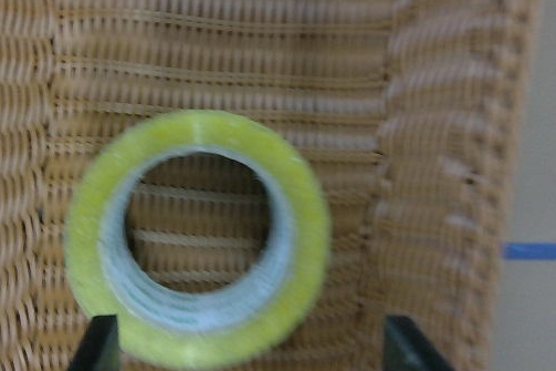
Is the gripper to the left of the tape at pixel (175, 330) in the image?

no

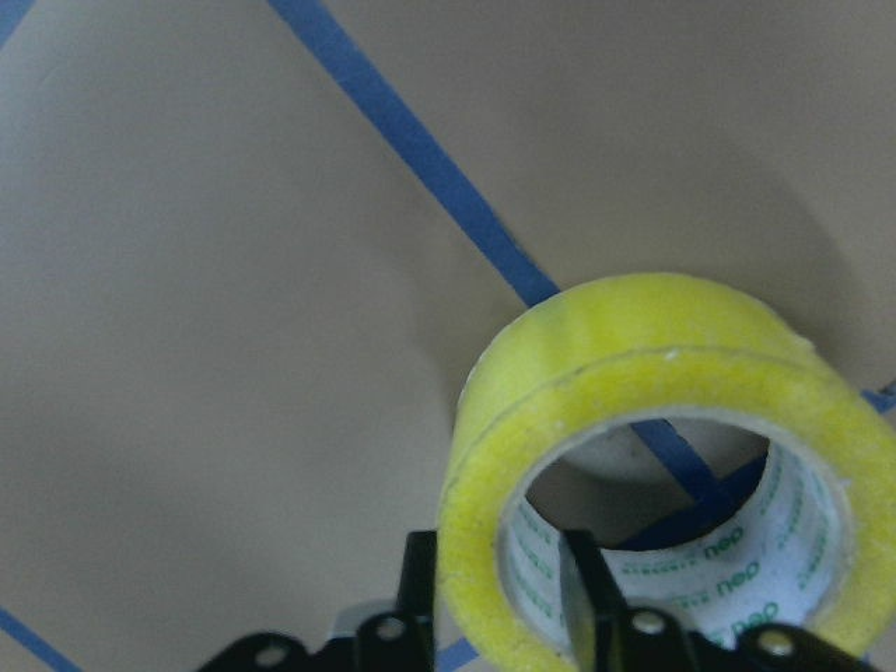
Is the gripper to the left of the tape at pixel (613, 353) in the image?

yes

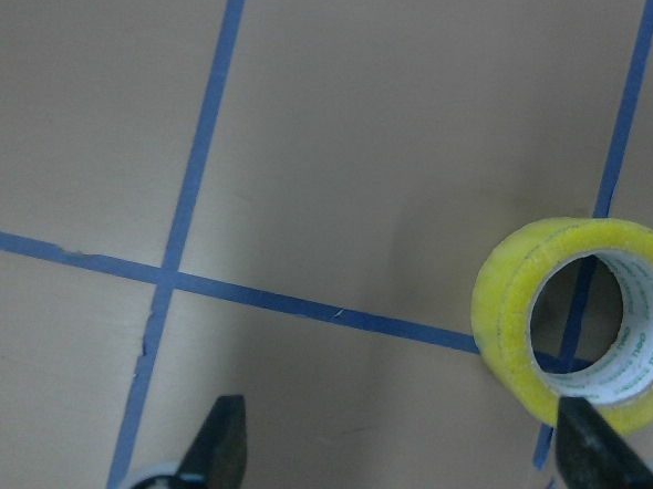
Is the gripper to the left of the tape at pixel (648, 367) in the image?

yes

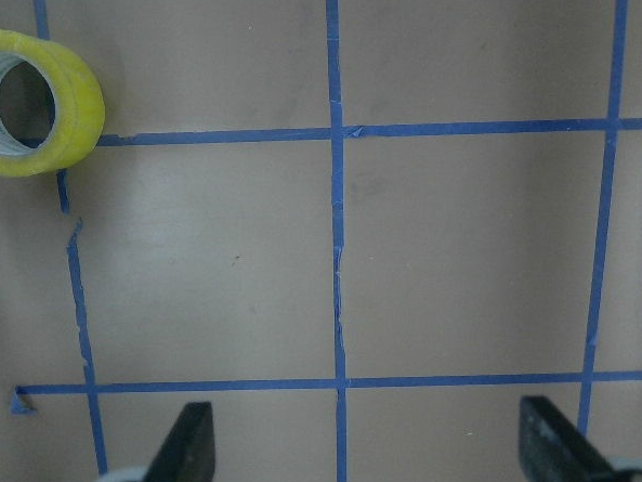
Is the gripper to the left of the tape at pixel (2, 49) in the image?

no

